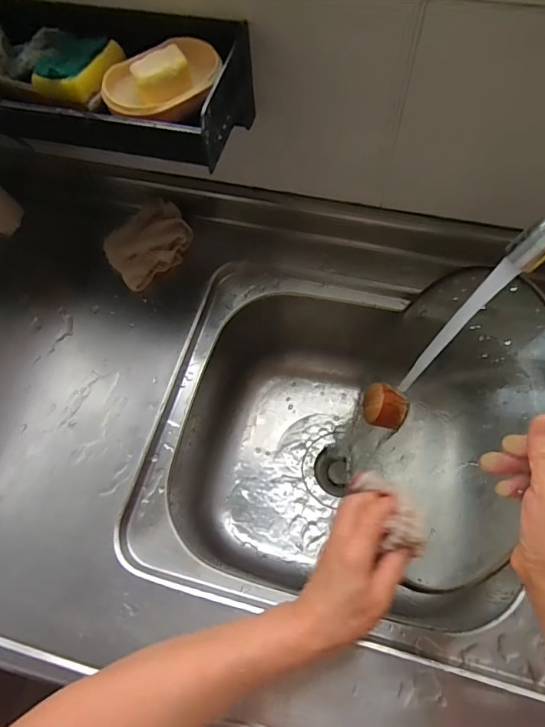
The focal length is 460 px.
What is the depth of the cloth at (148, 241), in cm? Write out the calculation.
Opposite edges: (112, 268), (182, 215)
True size ≈ 12.0 cm
Size in the image = sqrt((182 - 112)^2 + (268 - 215)^2) = 88 px
Depth = focal length * true size / size in the image = 460 * 12.0 / 88 = 62.7 cm
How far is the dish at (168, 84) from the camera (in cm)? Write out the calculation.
Opposite edges: (108, 109), (220, 58)
True size ≈ 11.3 cm
Size in the image = sqrt((220 - 108)^2 + (109 - 58)^2) = 123 px
Depth = focal length * true size / size in the image = 460 * 11.3 / 123 = 42.3 cm
